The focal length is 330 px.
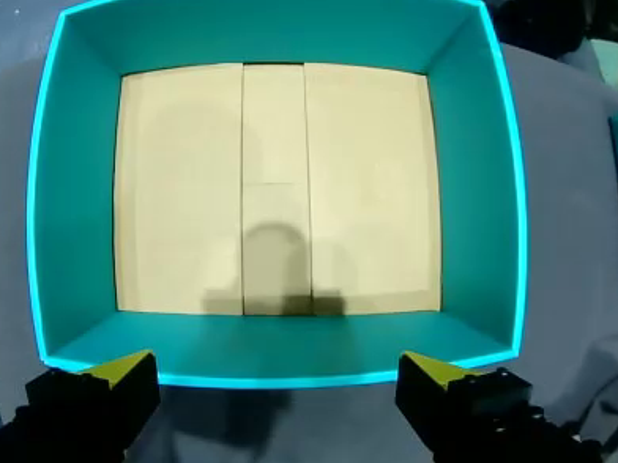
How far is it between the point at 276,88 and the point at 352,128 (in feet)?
0.296

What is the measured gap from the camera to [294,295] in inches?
12.99

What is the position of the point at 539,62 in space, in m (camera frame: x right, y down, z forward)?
(0.354, -0.258, 0.368)

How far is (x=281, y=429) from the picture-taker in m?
0.335

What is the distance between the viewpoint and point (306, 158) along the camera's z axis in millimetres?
334

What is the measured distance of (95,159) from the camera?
27.6 centimetres

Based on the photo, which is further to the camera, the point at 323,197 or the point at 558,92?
the point at 558,92

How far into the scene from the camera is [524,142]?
0.363 metres

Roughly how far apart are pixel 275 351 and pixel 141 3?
30.4cm

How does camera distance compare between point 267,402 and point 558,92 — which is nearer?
point 267,402

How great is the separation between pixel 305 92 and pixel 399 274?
217 mm

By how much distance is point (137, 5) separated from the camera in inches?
8.02

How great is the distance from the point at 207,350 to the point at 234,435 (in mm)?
177

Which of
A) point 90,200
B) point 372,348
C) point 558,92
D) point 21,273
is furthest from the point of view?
point 558,92

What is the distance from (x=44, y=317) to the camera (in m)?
0.187

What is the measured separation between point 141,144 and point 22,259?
8.82 inches

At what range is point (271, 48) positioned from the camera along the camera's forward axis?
0.301 meters

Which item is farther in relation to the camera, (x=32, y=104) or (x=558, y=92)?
(x=558, y=92)

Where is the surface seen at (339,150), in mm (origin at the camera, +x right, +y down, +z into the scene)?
(32, -84, 337)

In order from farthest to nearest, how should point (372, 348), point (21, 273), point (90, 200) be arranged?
point (21, 273)
point (90, 200)
point (372, 348)

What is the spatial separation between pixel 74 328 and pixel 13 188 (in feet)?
0.806

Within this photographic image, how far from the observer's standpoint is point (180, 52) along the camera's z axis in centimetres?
29.1

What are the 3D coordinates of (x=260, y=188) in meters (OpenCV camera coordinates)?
(-0.048, -0.043, 0.330)
